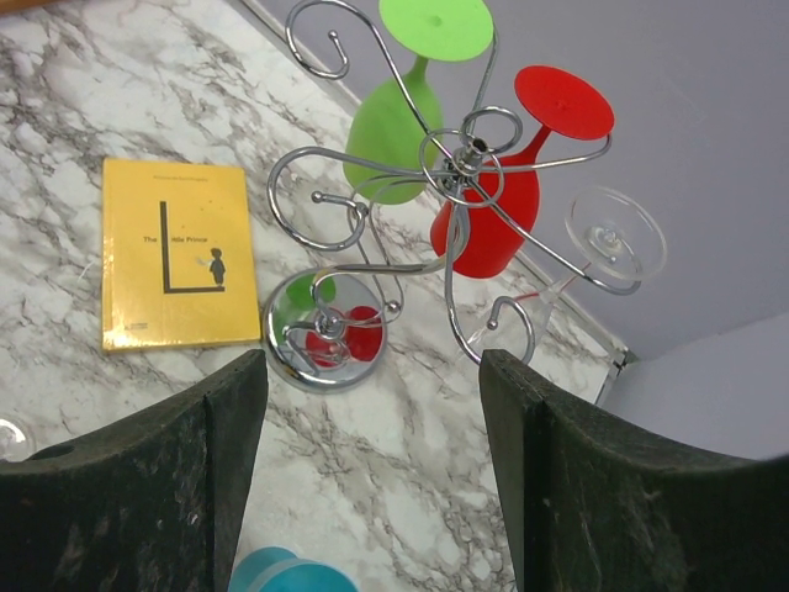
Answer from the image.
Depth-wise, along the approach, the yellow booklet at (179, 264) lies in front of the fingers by 27.5 cm.
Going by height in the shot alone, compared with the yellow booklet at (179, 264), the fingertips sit lower.
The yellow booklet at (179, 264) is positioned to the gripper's left.
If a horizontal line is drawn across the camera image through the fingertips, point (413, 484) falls below it.
